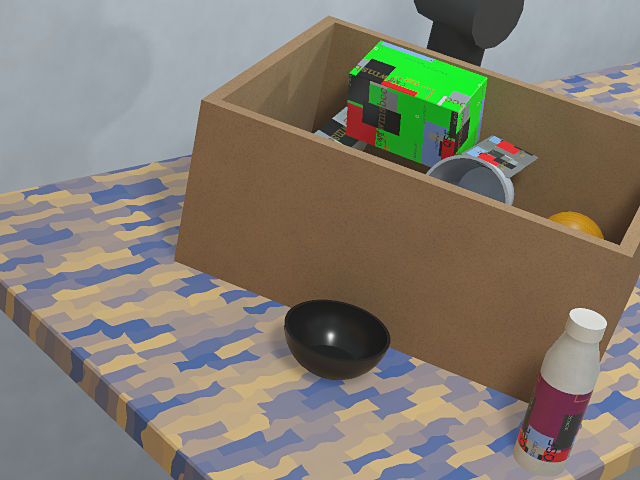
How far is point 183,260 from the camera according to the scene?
129.5cm

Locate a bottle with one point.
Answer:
[561, 395]

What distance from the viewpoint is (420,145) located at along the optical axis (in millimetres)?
1359

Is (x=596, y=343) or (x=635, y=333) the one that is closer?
(x=596, y=343)

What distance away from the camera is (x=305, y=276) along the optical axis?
1.25 metres

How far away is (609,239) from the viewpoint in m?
1.43

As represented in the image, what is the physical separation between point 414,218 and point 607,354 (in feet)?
0.87

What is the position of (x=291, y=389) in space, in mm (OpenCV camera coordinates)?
(-24, 127, 1157)

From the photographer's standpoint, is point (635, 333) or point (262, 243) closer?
point (262, 243)

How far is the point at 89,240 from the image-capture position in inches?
51.22

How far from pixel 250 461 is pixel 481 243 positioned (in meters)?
0.28

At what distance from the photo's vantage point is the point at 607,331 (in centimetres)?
119.2

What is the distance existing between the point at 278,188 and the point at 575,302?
28.0 centimetres

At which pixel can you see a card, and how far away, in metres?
(502, 155), 1.358 metres

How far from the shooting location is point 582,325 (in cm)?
106.2

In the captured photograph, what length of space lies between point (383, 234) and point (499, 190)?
0.703 feet

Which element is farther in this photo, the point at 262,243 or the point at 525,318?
the point at 262,243

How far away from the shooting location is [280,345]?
1.21m

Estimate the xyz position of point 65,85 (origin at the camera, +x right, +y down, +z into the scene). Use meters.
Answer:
(-0.292, -0.177, 1.566)
